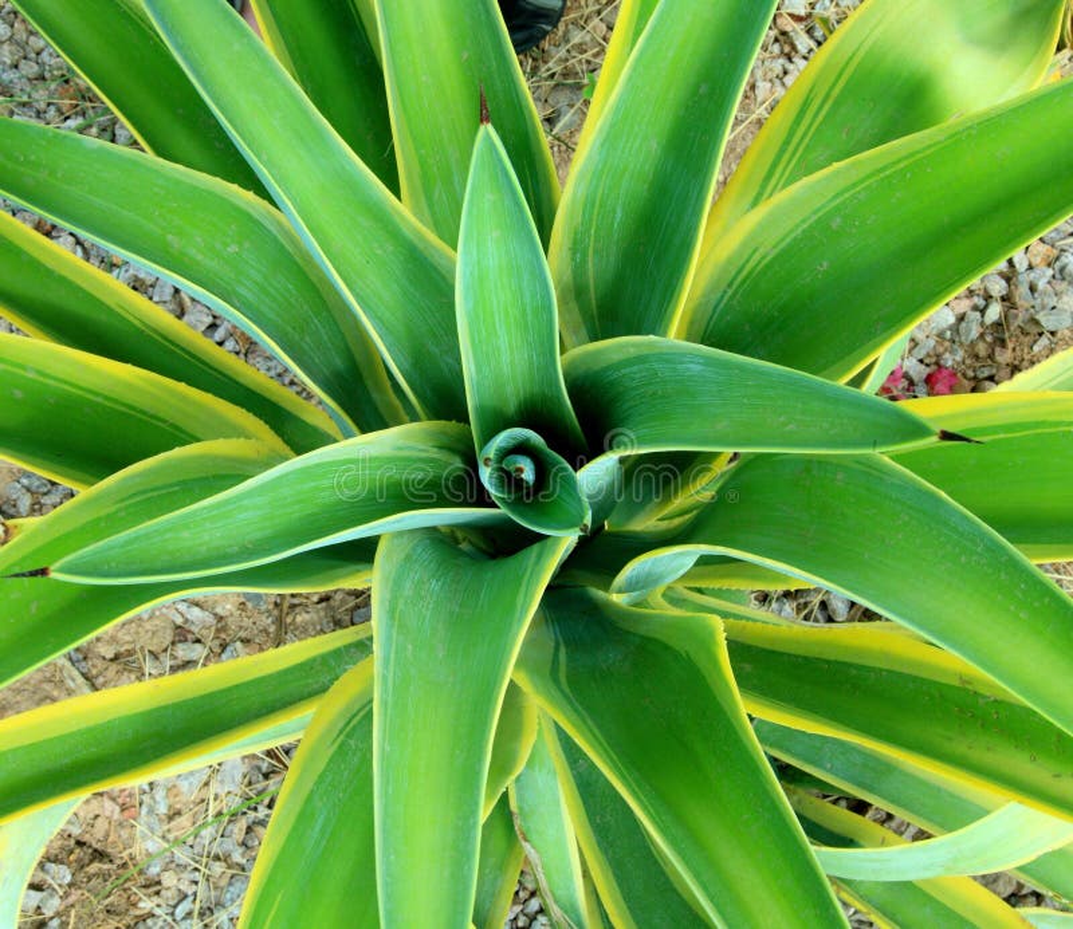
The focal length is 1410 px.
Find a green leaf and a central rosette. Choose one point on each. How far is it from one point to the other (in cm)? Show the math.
Green leaf: at (298, 507), depth ≈ 81.8 cm
Central rosette: at (533, 483), depth ≈ 87.8 cm
Offset across the image ≈ 13.7 cm
Depth offset = 87.8 - 81.8 = 6.0 cm
Total distance = √(offset across the image² + depth offset²) = √(13.7² + 6.0²) = 15.0 cm
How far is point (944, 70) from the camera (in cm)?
108.2
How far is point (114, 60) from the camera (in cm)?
112.4
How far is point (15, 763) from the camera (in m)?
0.974
